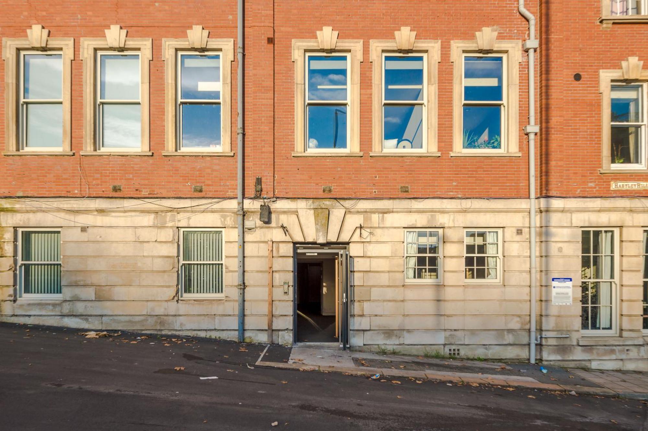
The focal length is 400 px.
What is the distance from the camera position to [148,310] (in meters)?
9.58

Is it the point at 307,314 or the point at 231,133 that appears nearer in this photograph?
the point at 231,133

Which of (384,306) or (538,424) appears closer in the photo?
(538,424)

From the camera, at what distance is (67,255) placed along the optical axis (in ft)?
31.3

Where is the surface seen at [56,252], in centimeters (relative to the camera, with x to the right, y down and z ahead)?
(-652, 89, 979)

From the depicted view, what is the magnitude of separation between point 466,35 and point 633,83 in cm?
436

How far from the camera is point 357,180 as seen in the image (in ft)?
32.1

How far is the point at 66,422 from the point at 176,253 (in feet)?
15.4

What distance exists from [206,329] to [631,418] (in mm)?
8529

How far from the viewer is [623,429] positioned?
250 inches

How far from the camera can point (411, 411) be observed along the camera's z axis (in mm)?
6352

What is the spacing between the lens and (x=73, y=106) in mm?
9727

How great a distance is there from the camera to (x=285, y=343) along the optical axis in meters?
9.55

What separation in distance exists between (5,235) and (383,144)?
30.8 feet

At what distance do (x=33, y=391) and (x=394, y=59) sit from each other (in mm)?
9924

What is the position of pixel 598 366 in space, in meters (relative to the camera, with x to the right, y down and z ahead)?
(6.53, 3.59, 9.52)

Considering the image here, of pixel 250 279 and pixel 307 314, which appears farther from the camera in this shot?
pixel 307 314

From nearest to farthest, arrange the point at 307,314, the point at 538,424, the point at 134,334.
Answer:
1. the point at 538,424
2. the point at 134,334
3. the point at 307,314

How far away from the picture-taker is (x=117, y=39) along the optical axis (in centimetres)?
962

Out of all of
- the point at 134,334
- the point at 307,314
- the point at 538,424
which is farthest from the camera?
the point at 307,314

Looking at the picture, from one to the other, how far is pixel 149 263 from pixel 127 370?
2.90m

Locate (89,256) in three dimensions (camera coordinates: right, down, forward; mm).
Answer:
(-5587, 974, 9570)

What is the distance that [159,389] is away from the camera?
21.7 ft
